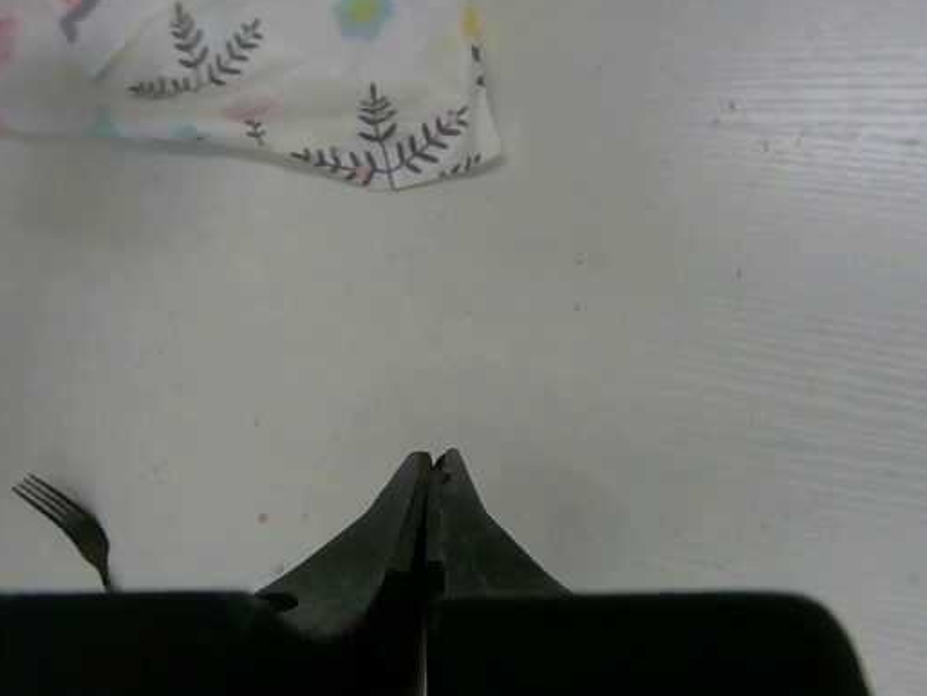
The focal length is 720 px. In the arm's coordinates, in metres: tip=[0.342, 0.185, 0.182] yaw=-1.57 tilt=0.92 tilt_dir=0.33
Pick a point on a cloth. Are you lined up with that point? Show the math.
Cloth: at (322, 53)
Where the gripper would land if lowered vertically: (589, 413)
Offset right in the image ≈ -0.110 m
Offset up in the image ≈ 0.154 m
Image right, in the arm's axes = (cos(yaw), sin(yaw)) = (cos(-1.57), sin(-1.57)) = (0.001, -1.000)
Image up, in the arm's axes = (-sin(yaw), cos(yaw)) = (1.000, 0.001)
Move = offset right × image right + offset up × image up = -0.110 × (0.001, -1.000) + 0.154 × (1.000, 0.001) = (0.154, 0.110) m
Target = tip + move = (0.342, 0.185) + (0.154, 0.110) = (0.496, 0.295) m
Length of the move = √(0.154² + 0.110²) = 0.189 m
Lined up (within 0.02 m)? 0.189 ≥ 0.02, so no
